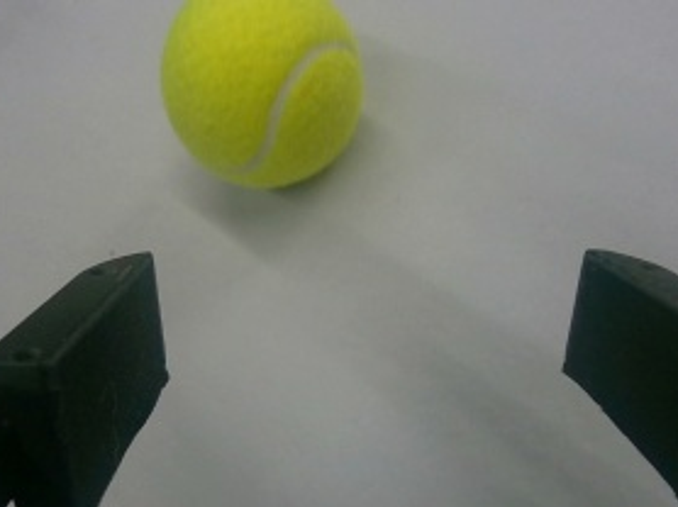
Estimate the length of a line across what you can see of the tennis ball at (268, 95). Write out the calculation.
Actual span ≈ 6.1 cm
Edge pixels: (162, 95), (362, 95)
Apparent span = 362 − 162 = 200 px
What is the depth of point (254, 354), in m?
0.170
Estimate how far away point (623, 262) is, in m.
0.090
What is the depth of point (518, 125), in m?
0.180
